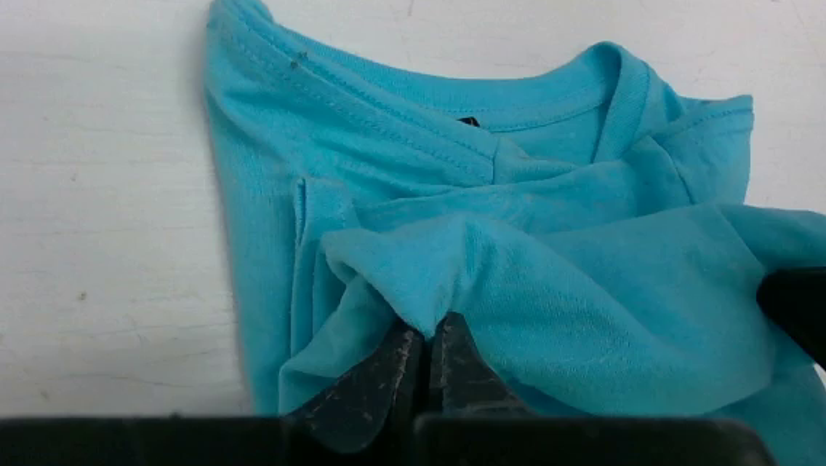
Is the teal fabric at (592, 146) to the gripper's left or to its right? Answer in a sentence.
Horizontally, the teal fabric at (592, 146) is offset from the gripper to the right.
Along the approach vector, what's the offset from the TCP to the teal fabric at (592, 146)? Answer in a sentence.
Projected onto the approach axis, the distance from the fingertips to the teal fabric at (592, 146) comes to 4.2 inches.
